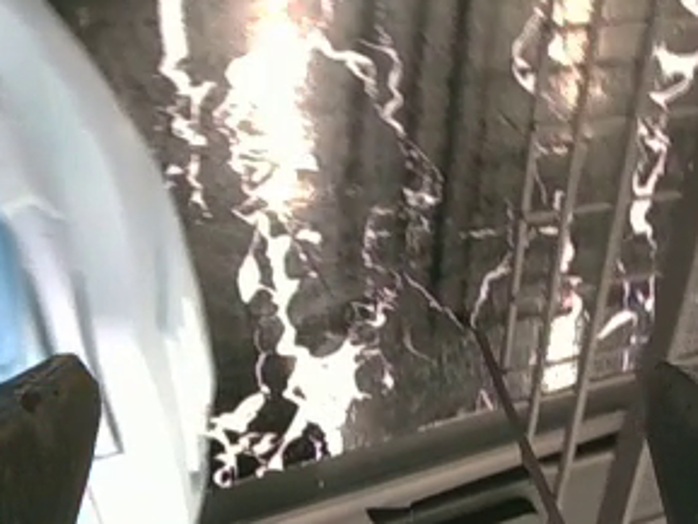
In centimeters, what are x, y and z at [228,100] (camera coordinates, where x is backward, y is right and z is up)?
(-26.6, -3.4, 4.5)

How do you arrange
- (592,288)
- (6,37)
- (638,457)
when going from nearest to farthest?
(6,37)
(638,457)
(592,288)

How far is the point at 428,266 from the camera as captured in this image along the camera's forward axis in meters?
0.320

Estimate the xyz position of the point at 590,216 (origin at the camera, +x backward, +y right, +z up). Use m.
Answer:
(-0.334, 0.087, 0.016)

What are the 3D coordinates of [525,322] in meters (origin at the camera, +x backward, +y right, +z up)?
(-0.349, 0.066, -0.022)

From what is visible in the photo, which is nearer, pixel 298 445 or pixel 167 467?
pixel 167 467

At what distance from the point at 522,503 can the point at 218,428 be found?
0.148 metres

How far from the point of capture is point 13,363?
17.8 centimetres

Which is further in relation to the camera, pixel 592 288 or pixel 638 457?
pixel 592 288

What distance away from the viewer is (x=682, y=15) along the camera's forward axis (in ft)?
1.000

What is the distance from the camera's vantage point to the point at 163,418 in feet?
0.644

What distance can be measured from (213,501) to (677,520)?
9.32 inches

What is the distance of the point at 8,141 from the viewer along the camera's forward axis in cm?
17.0

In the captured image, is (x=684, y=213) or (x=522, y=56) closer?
(x=684, y=213)

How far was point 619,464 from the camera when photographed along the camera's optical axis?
9.07 inches

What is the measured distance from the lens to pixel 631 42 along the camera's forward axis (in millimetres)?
303

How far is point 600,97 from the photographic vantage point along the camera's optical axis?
0.309m

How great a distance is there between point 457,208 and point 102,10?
0.129 m

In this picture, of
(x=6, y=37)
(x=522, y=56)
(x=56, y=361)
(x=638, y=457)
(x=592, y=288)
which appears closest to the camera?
(x=56, y=361)

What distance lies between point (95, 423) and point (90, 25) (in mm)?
129

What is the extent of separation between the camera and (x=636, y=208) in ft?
1.114

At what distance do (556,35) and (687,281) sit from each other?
12.3 centimetres

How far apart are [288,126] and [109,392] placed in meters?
0.115
